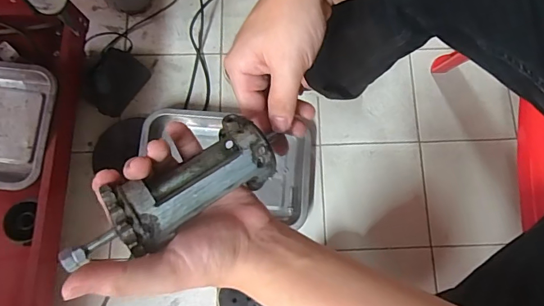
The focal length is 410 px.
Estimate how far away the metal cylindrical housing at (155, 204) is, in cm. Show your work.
Opposite edges: (59, 260), (273, 136)
Real size ≈ 16.3 cm
Size in the image = sqrt((273 - 59)^2 + (260 - 136)^2) = 247 px
Distance from the camera = focal length * real size / size in the image = 410 * 16.3 / 247 = 27.1 cm
